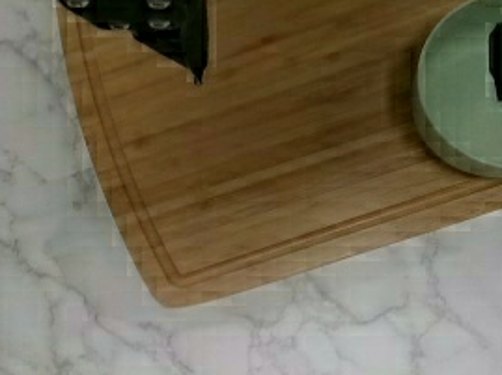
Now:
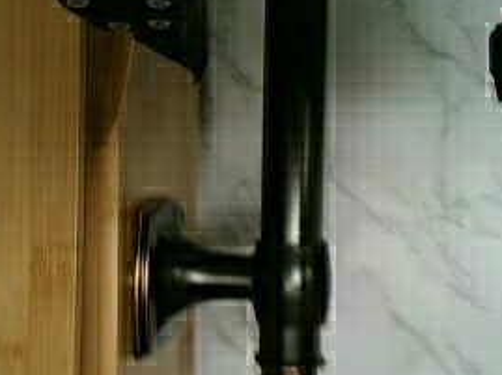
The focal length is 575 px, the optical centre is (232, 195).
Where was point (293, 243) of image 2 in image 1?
out of view
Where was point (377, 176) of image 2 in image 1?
[17, 354]
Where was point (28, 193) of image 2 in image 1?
out of view
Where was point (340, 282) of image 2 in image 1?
out of view
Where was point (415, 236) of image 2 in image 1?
out of view
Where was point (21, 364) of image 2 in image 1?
out of view
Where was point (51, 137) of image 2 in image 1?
out of view
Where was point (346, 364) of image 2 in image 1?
out of view
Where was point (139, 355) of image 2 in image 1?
out of view
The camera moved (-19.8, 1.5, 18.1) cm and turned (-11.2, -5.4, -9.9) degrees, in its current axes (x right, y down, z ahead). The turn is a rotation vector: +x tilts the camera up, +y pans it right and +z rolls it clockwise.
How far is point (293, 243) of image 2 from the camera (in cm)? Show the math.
In image 1: out of view, so can't triangulate
Depth: about 19.2 cm
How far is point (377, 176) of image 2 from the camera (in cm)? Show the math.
In image 1: (17, 354)
Lens distortion: small
Corrected for the turn = (17, 354) rotated by (11.2, 5.4, 9.9) degrees = (69, 203)
Shift in x = 69 - 377 = -308 px
Pixels from centre = 69 - 232 = -163 px
Depth = (focal length * move right - pixels from centre * move ahead) / shift = (575 * (-19.8) - (-163) * 18.1) / (-308) = (-11385 - (-2950.3)) / (-308) = -8434.7 / (-308) = 27.4 cm
